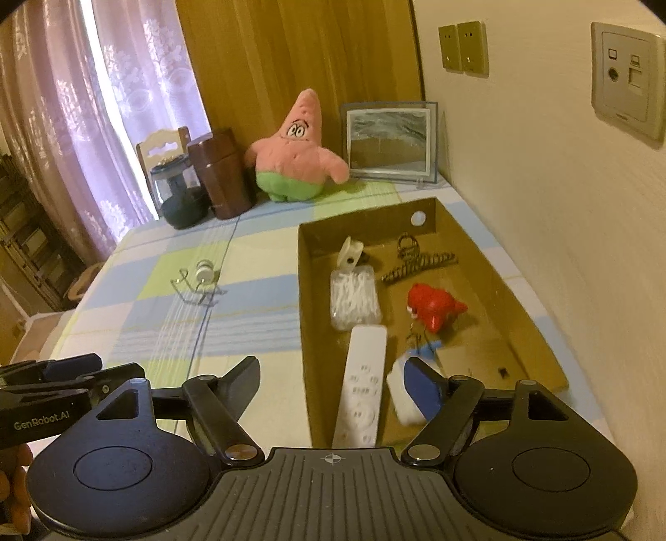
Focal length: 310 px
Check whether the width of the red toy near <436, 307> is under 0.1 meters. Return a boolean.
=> True
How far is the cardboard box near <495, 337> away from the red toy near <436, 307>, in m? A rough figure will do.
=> 0.08 meters
